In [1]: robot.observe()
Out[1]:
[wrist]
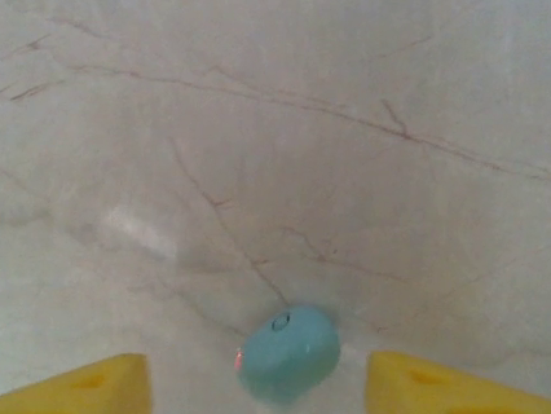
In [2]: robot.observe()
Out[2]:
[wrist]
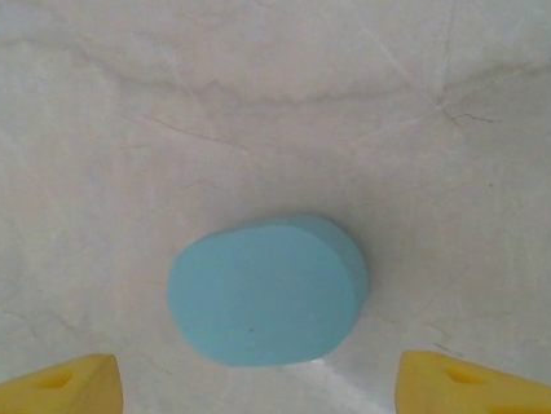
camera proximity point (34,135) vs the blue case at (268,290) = The blue case at (268,290)
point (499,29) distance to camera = 131 mm
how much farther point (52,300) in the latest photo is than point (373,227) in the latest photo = 57 mm
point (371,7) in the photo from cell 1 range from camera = 89 mm
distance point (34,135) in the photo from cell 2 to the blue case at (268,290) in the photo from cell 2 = 121 mm
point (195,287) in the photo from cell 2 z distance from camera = 152 mm
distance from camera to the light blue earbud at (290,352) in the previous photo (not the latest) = 101 mm
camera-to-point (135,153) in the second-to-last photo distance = 104 mm
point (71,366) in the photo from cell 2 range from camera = 83 mm
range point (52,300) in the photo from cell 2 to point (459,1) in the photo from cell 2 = 186 mm
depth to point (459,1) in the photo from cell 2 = 133 mm
